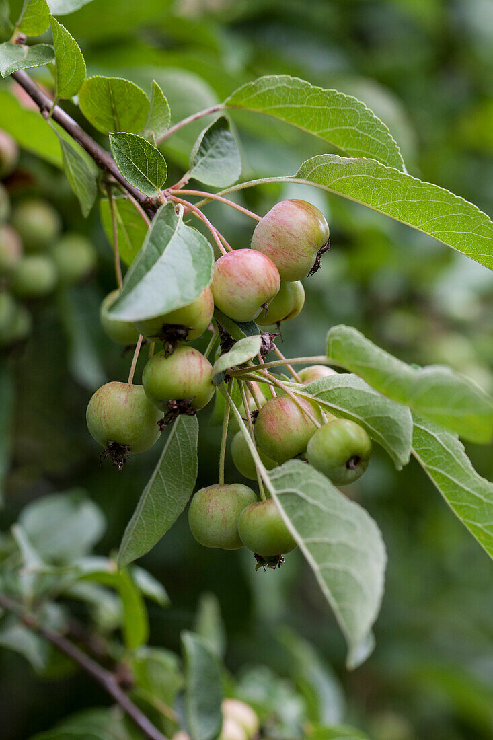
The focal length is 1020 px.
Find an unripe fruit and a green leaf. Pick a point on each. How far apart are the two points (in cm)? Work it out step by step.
Unripe fruit: at (122, 420), depth ≈ 35.3 cm
Green leaf: at (330, 544), depth ≈ 30.7 cm
Offset in the image plane ≈ 7.7 cm
Depth offset = 35.3 − 30.7 = 4.6 cm
Total distance = √(offset in the image plane² + depth offset²) = √(7.7² + 4.6²) = 9.0 cm
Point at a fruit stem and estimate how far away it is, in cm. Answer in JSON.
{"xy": [251, 433], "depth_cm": 36.0}
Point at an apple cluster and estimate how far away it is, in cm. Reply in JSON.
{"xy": [261, 405], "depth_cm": 37.9}
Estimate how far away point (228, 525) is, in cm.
35.2
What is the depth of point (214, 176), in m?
0.392
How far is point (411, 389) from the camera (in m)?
0.311
